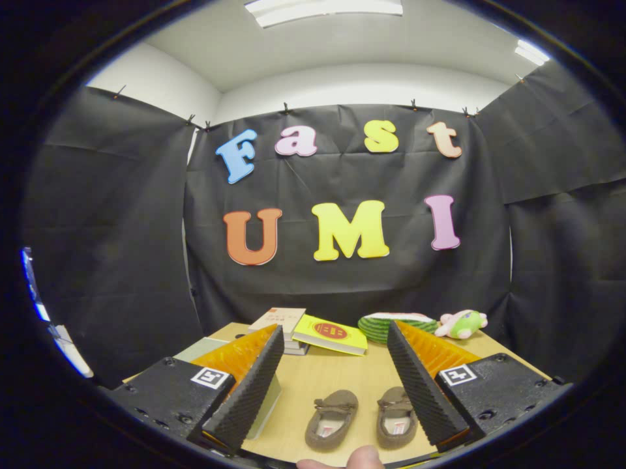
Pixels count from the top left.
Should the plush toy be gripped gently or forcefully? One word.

Gently

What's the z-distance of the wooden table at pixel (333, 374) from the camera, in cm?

48.0

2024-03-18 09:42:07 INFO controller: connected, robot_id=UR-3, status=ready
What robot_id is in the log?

The robot_id in the log is UR-3.

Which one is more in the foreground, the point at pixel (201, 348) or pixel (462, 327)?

point at pixel (201, 348)

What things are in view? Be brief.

Shoes, books, plush toys, colourful letters, gripper jaws, table.

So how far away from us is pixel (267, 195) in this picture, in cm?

102.3

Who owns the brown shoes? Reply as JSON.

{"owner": null, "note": "can't tell from the photo"}

